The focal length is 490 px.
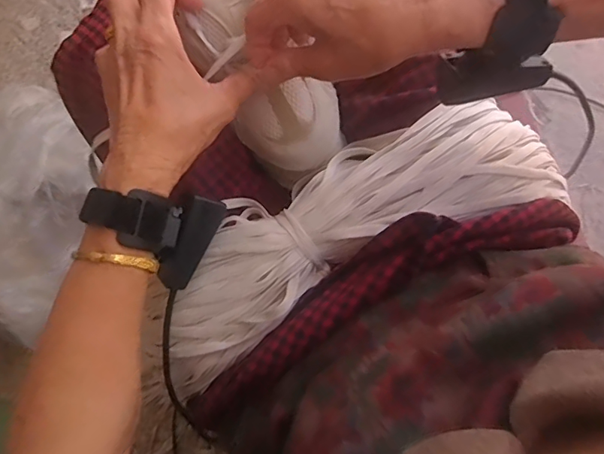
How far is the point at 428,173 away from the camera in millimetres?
368

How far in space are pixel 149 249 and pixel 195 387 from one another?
5.76 inches

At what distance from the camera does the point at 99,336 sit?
283 mm

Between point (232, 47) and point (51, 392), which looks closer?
point (51, 392)

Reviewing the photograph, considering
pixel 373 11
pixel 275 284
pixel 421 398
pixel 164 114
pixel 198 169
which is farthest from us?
pixel 198 169

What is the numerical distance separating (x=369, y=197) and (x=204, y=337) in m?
0.166

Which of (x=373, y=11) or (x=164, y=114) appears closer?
(x=373, y=11)

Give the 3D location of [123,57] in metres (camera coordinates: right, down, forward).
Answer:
(-0.117, -0.111, 0.318)

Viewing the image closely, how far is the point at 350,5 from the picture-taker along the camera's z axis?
28.5 cm

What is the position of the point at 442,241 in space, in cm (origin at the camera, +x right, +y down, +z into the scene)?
(10.0, 1.0, 34.7)

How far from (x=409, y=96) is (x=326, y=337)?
0.204 m

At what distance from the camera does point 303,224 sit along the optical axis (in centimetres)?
37.3

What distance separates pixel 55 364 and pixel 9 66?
0.930 m

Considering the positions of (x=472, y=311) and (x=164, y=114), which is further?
(x=164, y=114)

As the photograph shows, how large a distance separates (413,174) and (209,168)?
0.171m

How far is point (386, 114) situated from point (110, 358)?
0.278 m

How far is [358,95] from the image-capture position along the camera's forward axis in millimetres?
412

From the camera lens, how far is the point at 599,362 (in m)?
0.204

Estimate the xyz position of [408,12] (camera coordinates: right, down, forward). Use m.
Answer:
(0.061, -0.123, 0.279)

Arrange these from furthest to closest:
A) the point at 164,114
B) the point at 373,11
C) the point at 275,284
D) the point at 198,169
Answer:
the point at 198,169
the point at 275,284
the point at 164,114
the point at 373,11

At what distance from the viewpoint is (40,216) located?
668 millimetres

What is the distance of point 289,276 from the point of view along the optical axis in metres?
0.372

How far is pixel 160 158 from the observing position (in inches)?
12.27
